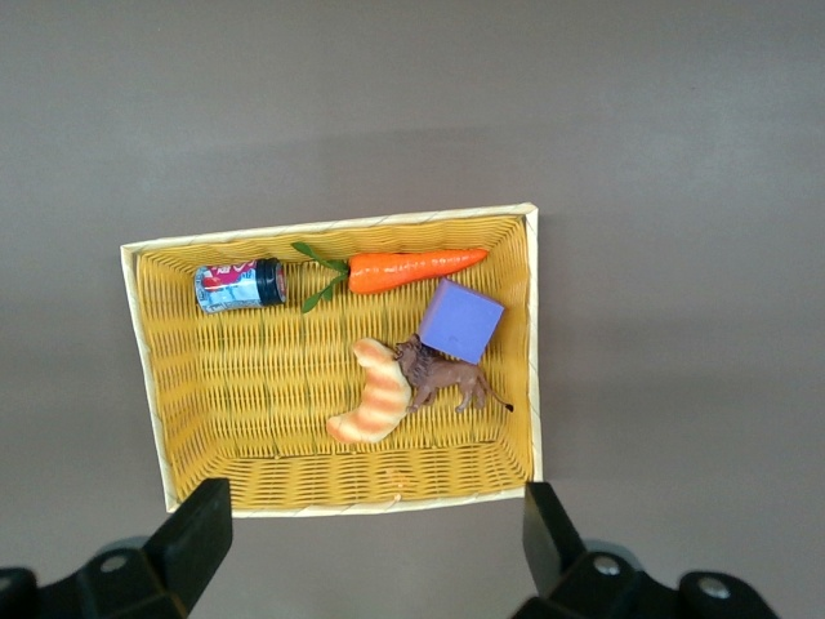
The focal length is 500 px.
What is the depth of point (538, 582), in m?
0.13
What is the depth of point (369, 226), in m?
0.46
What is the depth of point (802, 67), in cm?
49.5
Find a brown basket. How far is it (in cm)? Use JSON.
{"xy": [248, 383], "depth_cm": 54.6}
